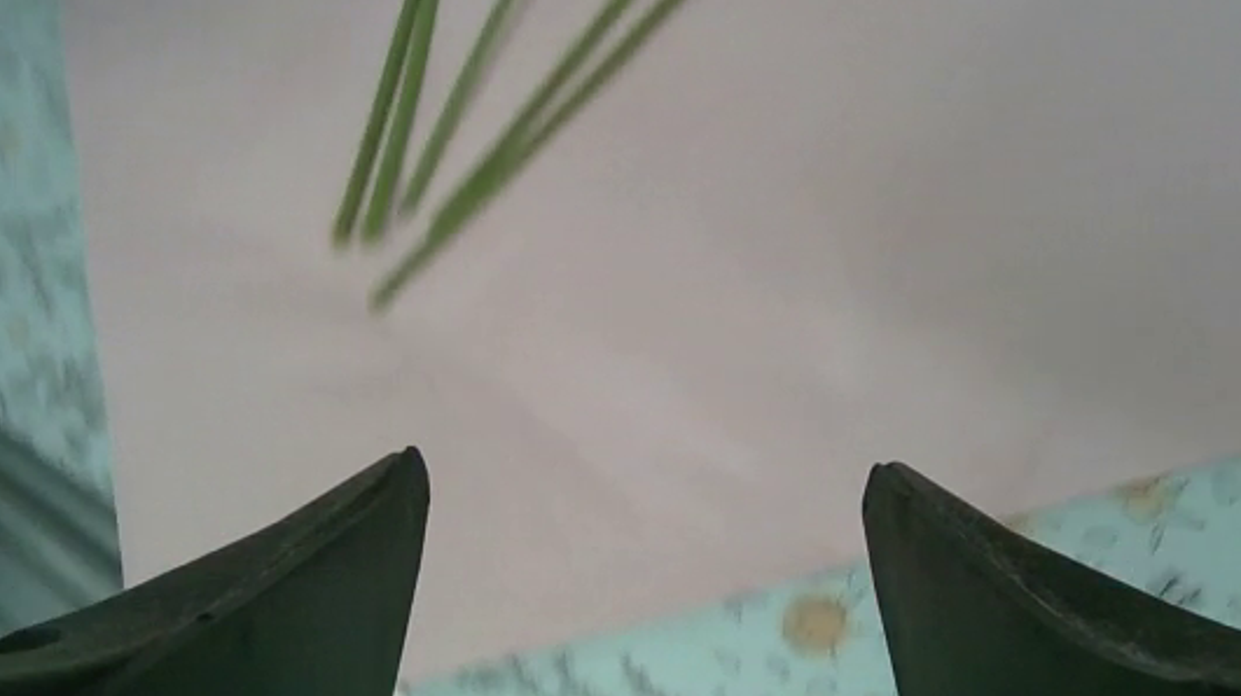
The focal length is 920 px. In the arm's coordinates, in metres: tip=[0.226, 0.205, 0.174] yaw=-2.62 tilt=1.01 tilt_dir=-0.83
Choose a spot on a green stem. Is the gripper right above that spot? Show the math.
Green stem: at (480, 50)
Spot straight below the gripper: (805, 468)
Offset right in the picture ≈ -0.118 m
Offset up in the picture ≈ 0.154 m
Picture right, in the arm's axes = (cos(yaw), sin(yaw)) = (cos(-2.62), sin(-2.62)) = (-0.867, -0.498)
Picture up, in the arm's axes = (-sin(yaw), cos(yaw)) = (0.498, -0.867)
Move = offset right × picture right + offset up × picture up = -0.118 × (-0.867, -0.498) + 0.154 × (0.498, -0.867) = (0.179, -0.075) m
Target = tip + move = (0.226, 0.205) + (0.179, -0.075) = (0.405, 0.130) m
Distance to move = √(0.179² + (-0.075)²) = 0.194 m
Lined up (within 0.02 m)? 0.194 ≥ 0.02, so no
